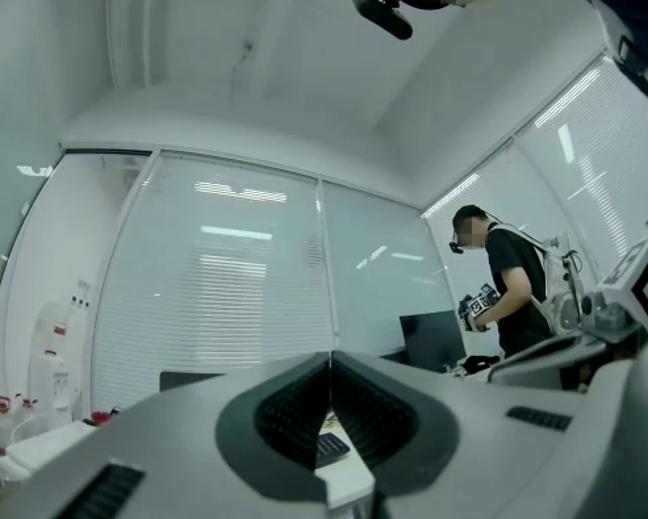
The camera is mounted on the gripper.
Straight-line distance, pixel (479, 260) to pixel (458, 346)? Answer in m.
0.76 m
Straight-line distance, pixel (440, 235) to pixel (456, 335)? Answer in m.
0.99 m
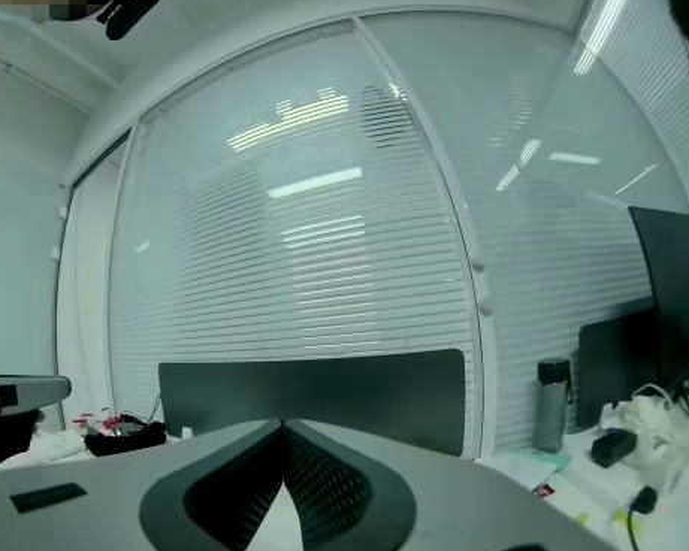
Straight-line distance, pixel (383, 209) to pixel (483, 274)? Answer in m.
0.26 m
Straight-line distance, pixel (428, 120) to pixel (260, 138)? Answer in m.
0.50 m
